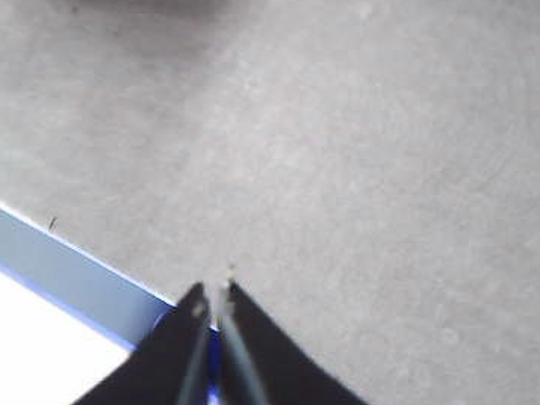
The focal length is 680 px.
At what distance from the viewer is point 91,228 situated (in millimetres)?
450

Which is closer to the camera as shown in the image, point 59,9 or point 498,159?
point 498,159

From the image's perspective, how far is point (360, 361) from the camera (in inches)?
15.09

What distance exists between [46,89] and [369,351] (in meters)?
0.289

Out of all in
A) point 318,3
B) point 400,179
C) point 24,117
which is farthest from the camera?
point 24,117

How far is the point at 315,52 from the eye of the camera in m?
0.422

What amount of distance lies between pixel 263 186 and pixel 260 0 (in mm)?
124

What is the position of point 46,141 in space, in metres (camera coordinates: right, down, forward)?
(-0.160, -0.044, 0.475)

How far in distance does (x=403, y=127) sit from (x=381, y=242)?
0.067 metres

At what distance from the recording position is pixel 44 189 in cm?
46.8

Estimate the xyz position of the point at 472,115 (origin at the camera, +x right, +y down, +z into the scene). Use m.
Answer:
(0.112, -0.049, 0.387)

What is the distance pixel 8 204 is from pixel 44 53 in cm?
11.5

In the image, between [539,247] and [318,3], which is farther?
[318,3]

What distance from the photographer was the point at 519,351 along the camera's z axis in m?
0.361

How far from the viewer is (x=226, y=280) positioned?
0.415 m

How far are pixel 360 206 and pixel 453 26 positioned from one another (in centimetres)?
11.6

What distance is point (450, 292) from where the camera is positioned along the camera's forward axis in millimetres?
375

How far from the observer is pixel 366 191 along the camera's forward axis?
39.8 cm

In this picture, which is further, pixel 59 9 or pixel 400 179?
pixel 59 9

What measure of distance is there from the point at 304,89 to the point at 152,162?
111 millimetres

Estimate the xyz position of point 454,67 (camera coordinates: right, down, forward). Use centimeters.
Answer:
(10.4, -7.7, 39.4)

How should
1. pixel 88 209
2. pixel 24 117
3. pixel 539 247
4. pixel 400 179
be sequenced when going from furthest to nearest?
pixel 24 117 → pixel 88 209 → pixel 400 179 → pixel 539 247

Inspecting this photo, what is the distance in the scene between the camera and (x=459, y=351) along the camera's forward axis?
0.369 meters
